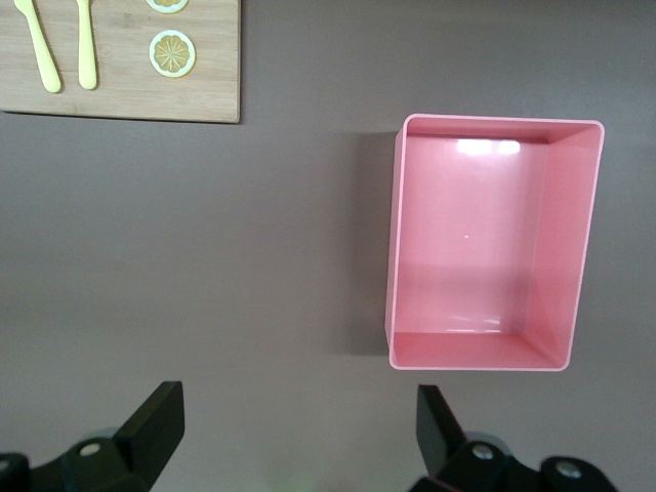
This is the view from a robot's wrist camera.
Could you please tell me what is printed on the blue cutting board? The board is light wood-coloured, not blue.
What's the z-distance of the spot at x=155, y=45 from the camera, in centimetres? The spot at x=155, y=45 is at a depth of 52.2 cm.
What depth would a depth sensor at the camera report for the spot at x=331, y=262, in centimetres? Looking through the camera, the spot at x=331, y=262 is about 58.8 cm away.
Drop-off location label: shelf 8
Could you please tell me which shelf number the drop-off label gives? The label gives shelf 8.
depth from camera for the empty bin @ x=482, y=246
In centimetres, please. Measured from the camera, the empty bin @ x=482, y=246 is 58.7 cm away.
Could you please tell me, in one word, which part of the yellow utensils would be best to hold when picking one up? Handle
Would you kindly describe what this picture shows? A robot gripper's two black fingers are over a grey surface with an empty pink bin and part of a wooden-looking board that has pale yellow utensils and citrus slice shapes on it.
